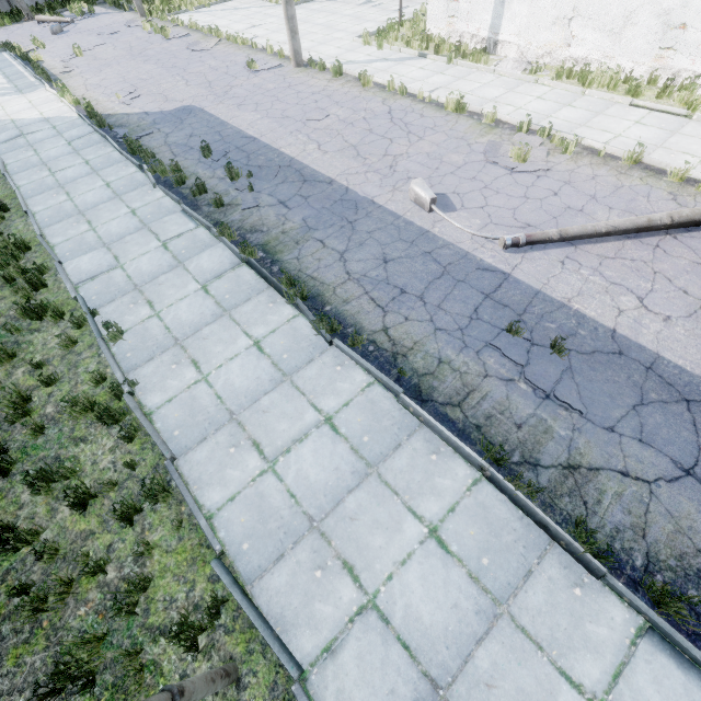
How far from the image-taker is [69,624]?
3.94m

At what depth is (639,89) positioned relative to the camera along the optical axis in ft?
35.3

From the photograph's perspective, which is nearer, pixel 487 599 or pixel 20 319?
pixel 487 599

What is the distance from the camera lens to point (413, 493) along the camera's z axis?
449cm

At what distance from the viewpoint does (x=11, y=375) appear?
20.1 feet

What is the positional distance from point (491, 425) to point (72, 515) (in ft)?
19.0

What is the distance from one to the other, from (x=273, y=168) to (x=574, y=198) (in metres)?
7.55

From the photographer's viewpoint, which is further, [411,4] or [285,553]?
[411,4]

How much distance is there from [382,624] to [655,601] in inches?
112

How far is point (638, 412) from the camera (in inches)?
193

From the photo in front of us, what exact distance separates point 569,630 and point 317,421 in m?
3.65

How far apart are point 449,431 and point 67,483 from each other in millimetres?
5409

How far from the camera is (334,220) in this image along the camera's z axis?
26.6ft

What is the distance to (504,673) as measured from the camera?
345 cm

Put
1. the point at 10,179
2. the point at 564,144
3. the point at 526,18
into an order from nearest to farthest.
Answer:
1. the point at 564,144
2. the point at 10,179
3. the point at 526,18

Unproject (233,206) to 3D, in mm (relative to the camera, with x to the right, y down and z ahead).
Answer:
(-2925, -3612, 8789)

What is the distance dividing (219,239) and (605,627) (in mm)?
8837

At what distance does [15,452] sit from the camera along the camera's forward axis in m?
5.24

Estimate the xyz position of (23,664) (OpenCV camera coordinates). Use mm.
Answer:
(-3514, 3373, 3768)

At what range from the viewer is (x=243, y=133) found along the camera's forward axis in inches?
445

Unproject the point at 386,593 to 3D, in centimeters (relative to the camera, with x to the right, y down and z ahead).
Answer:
(40, 270, 390)

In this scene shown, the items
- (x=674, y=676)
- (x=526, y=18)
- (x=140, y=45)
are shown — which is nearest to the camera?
(x=674, y=676)

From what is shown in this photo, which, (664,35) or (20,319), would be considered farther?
(664,35)
